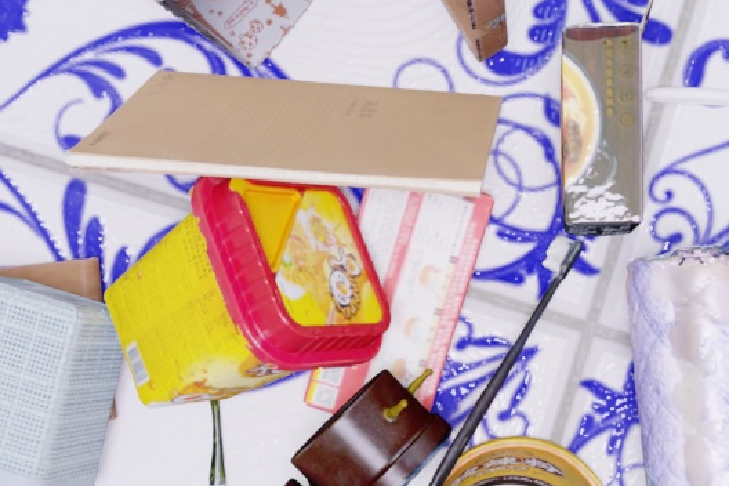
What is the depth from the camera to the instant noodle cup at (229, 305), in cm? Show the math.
Edge pixels: (104, 301), (388, 303)
Physical size parallel to the image plane ≈ 15.9 cm
Size in pixels = sqrt((388 - 104)^2 + (303 - 301)^2) = 284 px
Focal length ≈ 1270 px
Depth = focal length * physical size / size in pixels = 1270 * 15.9 / 284 = 71.1 cm
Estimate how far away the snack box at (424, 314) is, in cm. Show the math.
Edge pixels: (402, 191), (335, 411)
Physical size parallel to the image plane ≈ 13.7 cm
Size in pixels = sqrt((402 - 335)^2 + (411 - 191)^2) = 230 px
Depth = focal length * physical size / size in pixels = 1270 * 13.7 / 230 = 75.6 cm
